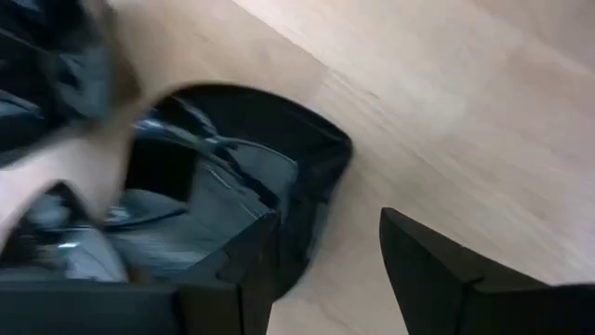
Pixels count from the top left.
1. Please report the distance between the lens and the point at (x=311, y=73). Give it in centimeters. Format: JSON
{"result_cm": 13.1}
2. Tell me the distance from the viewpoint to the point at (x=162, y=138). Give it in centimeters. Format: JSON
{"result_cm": 12.1}
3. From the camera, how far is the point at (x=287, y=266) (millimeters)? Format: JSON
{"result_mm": 117}
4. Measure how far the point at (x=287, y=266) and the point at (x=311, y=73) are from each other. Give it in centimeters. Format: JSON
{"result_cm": 8.1}
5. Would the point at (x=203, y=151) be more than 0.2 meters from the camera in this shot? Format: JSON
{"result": false}
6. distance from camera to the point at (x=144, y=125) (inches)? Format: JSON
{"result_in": 4.8}
